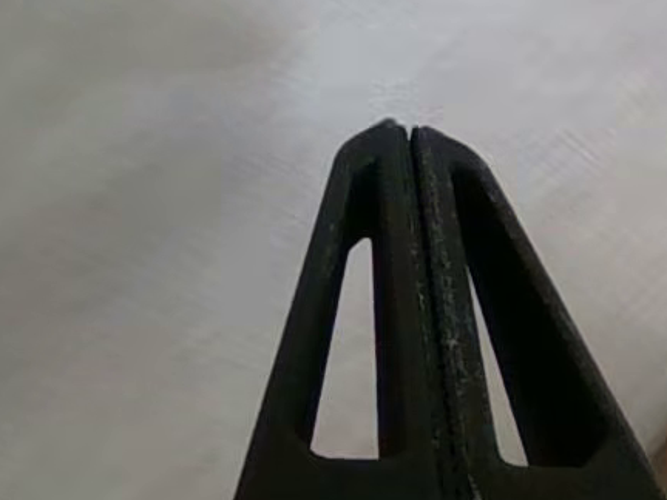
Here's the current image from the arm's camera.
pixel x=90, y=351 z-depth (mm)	190
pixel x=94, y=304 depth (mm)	189
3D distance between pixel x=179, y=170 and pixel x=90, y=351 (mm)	38
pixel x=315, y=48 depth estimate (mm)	191
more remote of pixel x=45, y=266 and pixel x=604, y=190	pixel x=604, y=190
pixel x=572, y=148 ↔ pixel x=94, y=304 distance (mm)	103
